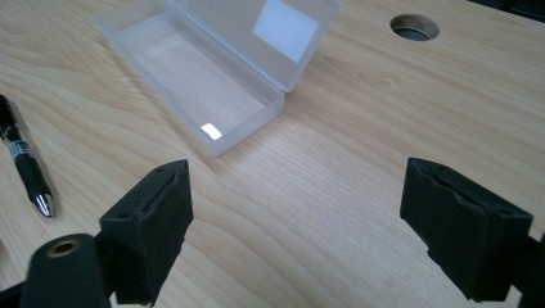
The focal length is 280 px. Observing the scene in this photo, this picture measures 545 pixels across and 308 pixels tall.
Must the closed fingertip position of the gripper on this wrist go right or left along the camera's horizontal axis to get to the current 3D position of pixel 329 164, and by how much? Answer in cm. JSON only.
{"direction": "right", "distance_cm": 3.3}

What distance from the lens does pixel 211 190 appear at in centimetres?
19.3

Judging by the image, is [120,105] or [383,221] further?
[120,105]

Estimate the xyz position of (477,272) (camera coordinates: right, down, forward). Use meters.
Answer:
(0.048, 0.028, 0.065)

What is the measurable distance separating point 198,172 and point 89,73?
0.161 m

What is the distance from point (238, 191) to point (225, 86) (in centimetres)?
10.5

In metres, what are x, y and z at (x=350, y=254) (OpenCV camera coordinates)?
(0.047, 0.061, 0.168)

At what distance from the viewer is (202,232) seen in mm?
177

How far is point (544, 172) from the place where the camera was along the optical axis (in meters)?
0.197

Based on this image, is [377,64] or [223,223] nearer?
[223,223]

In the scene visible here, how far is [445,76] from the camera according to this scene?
0.828 feet

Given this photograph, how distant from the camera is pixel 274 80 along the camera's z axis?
227 millimetres

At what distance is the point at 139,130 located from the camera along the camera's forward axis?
0.734 feet

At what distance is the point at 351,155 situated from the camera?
20.7 centimetres

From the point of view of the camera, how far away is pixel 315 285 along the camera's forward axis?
0.522ft

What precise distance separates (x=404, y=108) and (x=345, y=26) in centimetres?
12.3

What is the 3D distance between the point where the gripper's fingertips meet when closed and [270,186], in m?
0.084

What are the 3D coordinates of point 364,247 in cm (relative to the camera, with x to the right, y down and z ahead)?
(5.7, 5.7, 17.1)

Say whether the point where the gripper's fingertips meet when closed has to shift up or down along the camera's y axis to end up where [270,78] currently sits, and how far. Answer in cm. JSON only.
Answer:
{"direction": "up", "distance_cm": 6.8}

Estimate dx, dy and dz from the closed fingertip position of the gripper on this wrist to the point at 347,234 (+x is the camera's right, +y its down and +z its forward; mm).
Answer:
(39, 44, 63)

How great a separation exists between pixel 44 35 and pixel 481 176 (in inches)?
16.93

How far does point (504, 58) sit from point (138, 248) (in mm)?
342

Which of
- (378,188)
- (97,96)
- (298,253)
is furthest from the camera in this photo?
(97,96)

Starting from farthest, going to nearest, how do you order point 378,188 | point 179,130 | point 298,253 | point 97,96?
point 97,96 > point 179,130 > point 378,188 > point 298,253

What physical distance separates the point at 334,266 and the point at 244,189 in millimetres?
76

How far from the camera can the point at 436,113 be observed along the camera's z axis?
228 millimetres

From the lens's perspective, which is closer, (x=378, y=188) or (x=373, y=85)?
(x=378, y=188)
